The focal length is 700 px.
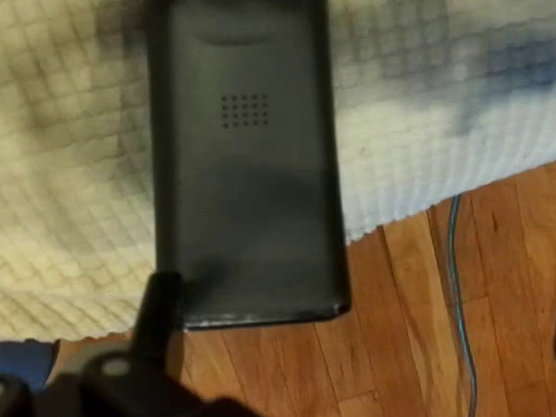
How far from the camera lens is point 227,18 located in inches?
6.90

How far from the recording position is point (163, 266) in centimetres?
17.9

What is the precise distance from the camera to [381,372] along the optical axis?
1.025 meters

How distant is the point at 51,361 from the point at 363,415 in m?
0.463

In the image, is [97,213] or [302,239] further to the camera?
[97,213]

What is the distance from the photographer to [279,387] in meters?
1.003

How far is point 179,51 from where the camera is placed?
6.90 inches

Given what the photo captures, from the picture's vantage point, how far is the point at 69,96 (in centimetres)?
19.6

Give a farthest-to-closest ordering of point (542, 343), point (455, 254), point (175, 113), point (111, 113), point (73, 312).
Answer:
1. point (542, 343)
2. point (455, 254)
3. point (73, 312)
4. point (111, 113)
5. point (175, 113)

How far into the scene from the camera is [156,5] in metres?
0.176

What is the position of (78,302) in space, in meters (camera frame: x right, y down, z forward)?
(-0.071, 0.034, 0.245)

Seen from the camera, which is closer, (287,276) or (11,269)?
(287,276)

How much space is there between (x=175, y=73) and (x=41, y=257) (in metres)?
0.083

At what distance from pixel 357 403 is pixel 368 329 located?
124 mm

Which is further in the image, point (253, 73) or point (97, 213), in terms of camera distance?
point (97, 213)

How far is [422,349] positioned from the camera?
1.023 metres

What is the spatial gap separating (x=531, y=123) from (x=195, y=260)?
13.4 centimetres

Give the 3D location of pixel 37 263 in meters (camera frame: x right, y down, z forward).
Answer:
(-0.077, 0.018, 0.220)

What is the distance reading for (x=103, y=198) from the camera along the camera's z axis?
0.214 meters

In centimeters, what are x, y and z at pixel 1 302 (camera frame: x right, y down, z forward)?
(-9.2, 3.1, 22.7)

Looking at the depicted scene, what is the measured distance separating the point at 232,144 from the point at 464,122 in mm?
94

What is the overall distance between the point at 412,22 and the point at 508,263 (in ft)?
2.796

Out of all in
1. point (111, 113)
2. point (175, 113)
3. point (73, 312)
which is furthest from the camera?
point (73, 312)
